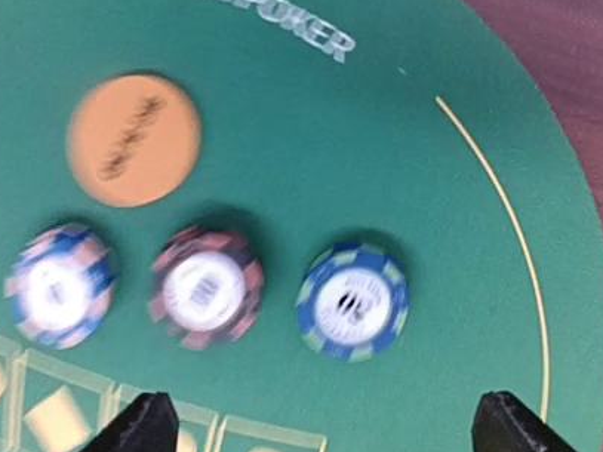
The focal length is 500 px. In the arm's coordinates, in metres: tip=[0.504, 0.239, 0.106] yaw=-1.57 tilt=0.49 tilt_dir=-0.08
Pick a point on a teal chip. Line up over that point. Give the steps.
Teal chip: at (353, 301)
Spot straight below the gripper: (314, 325)
Gap right in the picture ≈ 0.014 m
Gap up in the picture ≈ 0.009 m
Picture right, in the arm's axes = (cos(yaw), sin(yaw)) = (cos(-1.57), sin(-1.57)) = (0.001, -1.000)
Picture up, in the arm's axes = (-sin(yaw), cos(yaw)) = (1.000, 0.001)
Move = gap right × picture right + gap up × picture up = 0.014 × (0.001, -1.000) + 0.009 × (1.000, 0.001) = (0.009, -0.014) m
Goal = tip + move = (0.504, 0.239) + (0.009, -0.014) = (0.513, 0.225) m
Length of the move = √(0.009² + (-0.014)²) = 0.017 m
Lined up before the move (within 0.02 m)? 0.017 < 0.02, so yes
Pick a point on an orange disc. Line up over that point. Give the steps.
Orange disc: at (132, 140)
Spot straight below the gripper: (314, 325)
Gap right in the picture ≈ -0.067 m
Gap up in the picture ≈ 0.068 m
Picture right, in the arm's axes = (cos(yaw), sin(yaw)) = (cos(-1.57), sin(-1.57)) = (0.001, -1.000)
Picture up, in the arm's axes = (-sin(yaw), cos(yaw)) = (1.000, 0.001)
Move = gap right × picture right + gap up × picture up = -0.067 × (0.001, -1.000) + 0.068 × (1.000, 0.001) = (0.068, 0.067) m
Goal = tip + move = (0.504, 0.239) + (0.068, 0.067) = (0.572, 0.306) m
Length of the move = √(0.068² + 0.067²) = 0.095 m
Lined up before the move (within 0.02 m)? 0.095 ≥ 0.02, so no
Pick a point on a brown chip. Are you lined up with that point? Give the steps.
Brown chip: at (205, 291)
Spot straight below the gripper: (314, 325)
Gap right in the picture ≈ -0.038 m
Gap up in the picture ≈ 0.014 m
Picture right, in the arm's axes = (cos(yaw), sin(yaw)) = (cos(-1.57), sin(-1.57)) = (0.001, -1.000)
Picture up, in the arm's axes = (-sin(yaw), cos(yaw)) = (1.000, 0.001)
Move = gap right × picture right + gap up × picture up = -0.038 × (0.001, -1.000) + 0.014 × (1.000, 0.001) = (0.014, 0.038) m
Goal = tip + move = (0.504, 0.239) + (0.014, 0.038) = (0.518, 0.277) m
Length of the move = √(0.014² + 0.038²) = 0.040 m
Lined up (within 0.02 m)? 0.040 ≥ 0.02, so no
